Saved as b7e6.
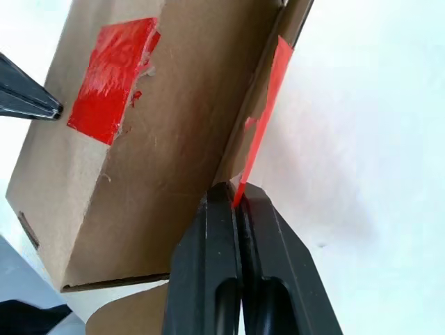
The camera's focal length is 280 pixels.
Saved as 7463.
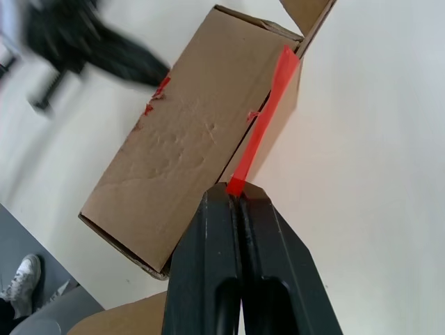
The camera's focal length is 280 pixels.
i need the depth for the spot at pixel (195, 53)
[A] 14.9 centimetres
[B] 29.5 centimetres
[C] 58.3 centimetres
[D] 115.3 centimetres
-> A
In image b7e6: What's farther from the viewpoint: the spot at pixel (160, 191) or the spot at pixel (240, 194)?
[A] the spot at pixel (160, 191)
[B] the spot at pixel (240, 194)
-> A
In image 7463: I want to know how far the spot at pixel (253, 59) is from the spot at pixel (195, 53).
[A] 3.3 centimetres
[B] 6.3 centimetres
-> A
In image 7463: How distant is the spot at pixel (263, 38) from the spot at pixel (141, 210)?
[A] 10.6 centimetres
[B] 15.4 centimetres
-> A
